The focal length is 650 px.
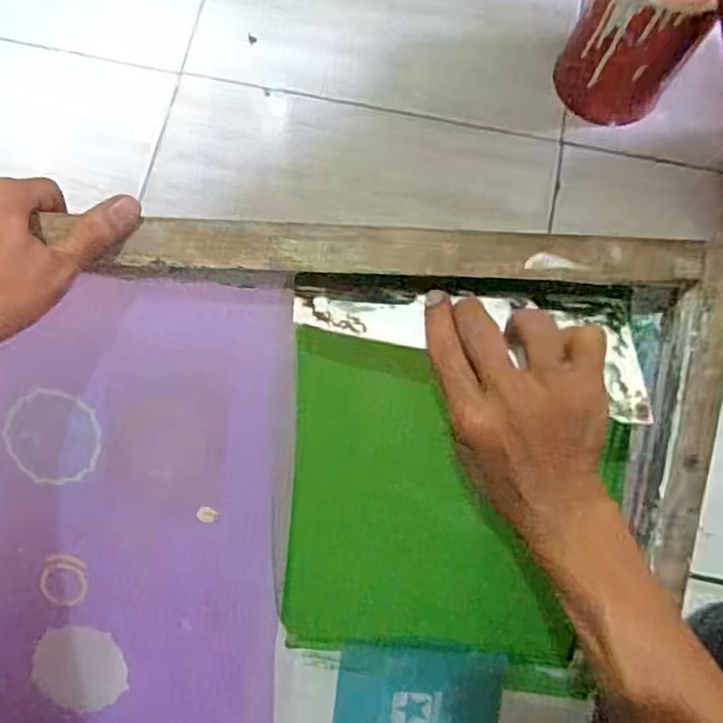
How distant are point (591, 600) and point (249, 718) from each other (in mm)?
266

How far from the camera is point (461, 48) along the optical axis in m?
0.737

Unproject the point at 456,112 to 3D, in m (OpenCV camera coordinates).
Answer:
(0.092, -0.253, 0.730)

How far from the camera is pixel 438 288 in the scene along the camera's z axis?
0.418 meters

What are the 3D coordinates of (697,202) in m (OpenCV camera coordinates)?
(0.319, -0.147, 0.699)

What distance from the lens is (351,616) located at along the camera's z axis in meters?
0.450

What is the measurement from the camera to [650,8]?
0.601 m

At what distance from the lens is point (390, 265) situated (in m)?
0.392

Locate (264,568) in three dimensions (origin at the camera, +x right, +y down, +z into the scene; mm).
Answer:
(-71, 150, 442)

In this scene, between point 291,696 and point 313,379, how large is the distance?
25.9 centimetres

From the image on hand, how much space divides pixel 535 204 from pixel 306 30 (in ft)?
0.999

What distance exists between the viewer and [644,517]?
441 millimetres

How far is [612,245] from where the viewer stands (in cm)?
40.6

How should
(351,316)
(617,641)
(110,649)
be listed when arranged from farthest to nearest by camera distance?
(110,649) > (351,316) > (617,641)

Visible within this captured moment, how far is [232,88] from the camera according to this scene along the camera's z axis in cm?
69.6

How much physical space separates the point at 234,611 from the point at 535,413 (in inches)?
9.91

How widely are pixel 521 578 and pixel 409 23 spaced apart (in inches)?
22.96

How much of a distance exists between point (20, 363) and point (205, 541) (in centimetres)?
17.3

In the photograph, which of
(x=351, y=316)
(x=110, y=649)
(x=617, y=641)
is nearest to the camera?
(x=617, y=641)

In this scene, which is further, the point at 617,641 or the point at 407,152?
the point at 407,152

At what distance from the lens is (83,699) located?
0.440 meters

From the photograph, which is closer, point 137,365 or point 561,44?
point 137,365

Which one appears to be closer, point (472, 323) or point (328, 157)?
point (472, 323)
